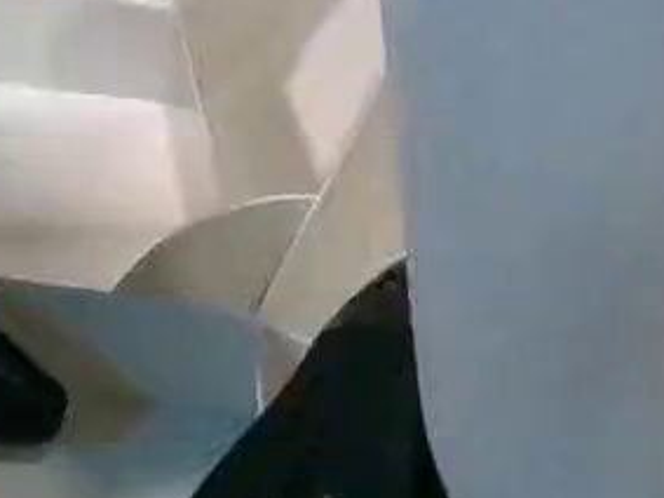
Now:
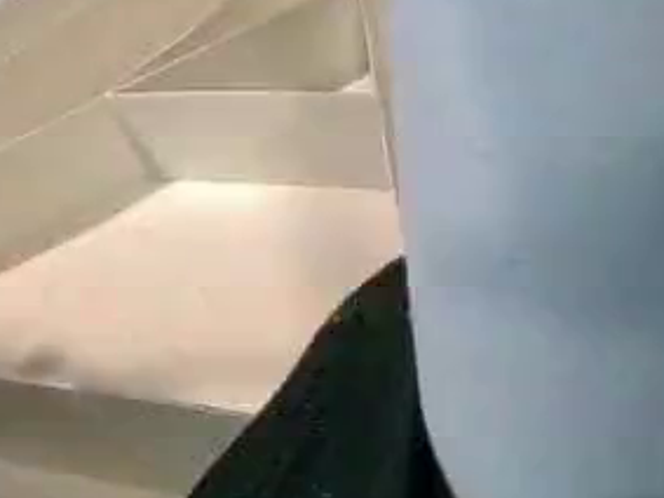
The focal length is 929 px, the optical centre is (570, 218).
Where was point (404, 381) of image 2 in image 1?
on the gripper
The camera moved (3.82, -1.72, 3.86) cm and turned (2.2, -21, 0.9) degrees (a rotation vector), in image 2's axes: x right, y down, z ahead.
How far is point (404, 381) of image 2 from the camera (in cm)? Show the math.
Match in image 1: it moves with the camera, so can't triangulate
Depth by eye ≈ 7.5 cm
